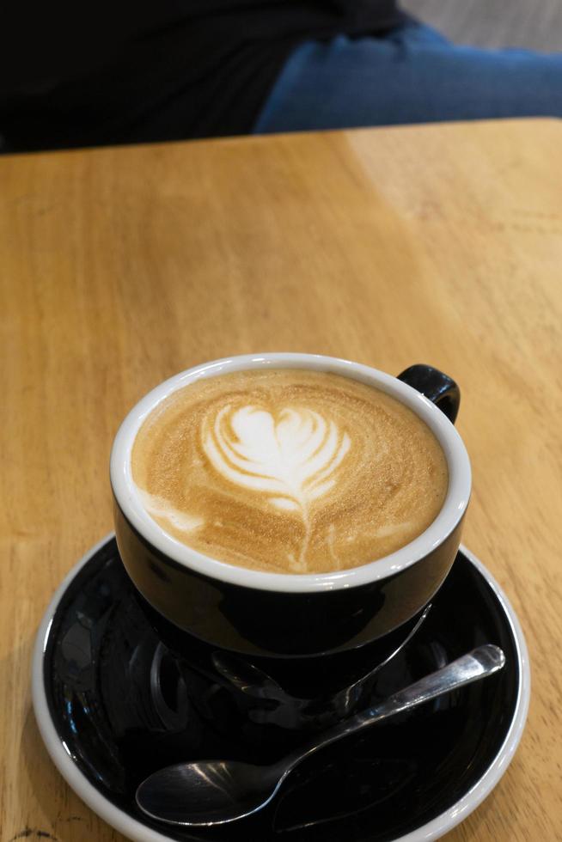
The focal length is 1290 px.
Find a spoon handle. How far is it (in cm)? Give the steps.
Pixel: (412, 697)
Opposite edges: (283, 762), (503, 652)
Span in the image = √((503 - 283)² + (762 - 652)²) = 246 px
Real span ≈ 7.4 cm
Depth = focal length · real span / span in the image = 1290 · 7.4 / 246 = 38.8 cm
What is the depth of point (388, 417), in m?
0.409
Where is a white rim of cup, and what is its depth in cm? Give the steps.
Pixel: (296, 579)
Opposite edges: (110, 473), (468, 484)
Span in the image = √((468 - 110)² + (484 - 473)²) = 358 px
Real span ≈ 10.4 cm
Depth = focal length · real span / span in the image = 1290 · 10.4 / 358 = 37.5 cm
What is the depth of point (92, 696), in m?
0.393
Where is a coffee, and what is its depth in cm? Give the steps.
Pixel: (289, 469)
Opposite edges: (131, 459), (446, 482)
Span in the image = √((446 - 131)² + (482 - 459)²) = 316 px
Real span ≈ 9.6 cm
Depth = focal length · real span / span in the image = 1290 · 9.6 / 316 = 39.2 cm
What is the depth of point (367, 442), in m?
0.401
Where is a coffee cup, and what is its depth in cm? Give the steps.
Pixel: (286, 608)
Opposite edges: (255, 722), (317, 356)
Span in the image = √((317 - 255)² + (722 - 356)²) = 371 px
Real span ≈ 10.7 cm
Depth = focal length · real span / span in the image = 1290 · 10.7 / 371 = 37.2 cm
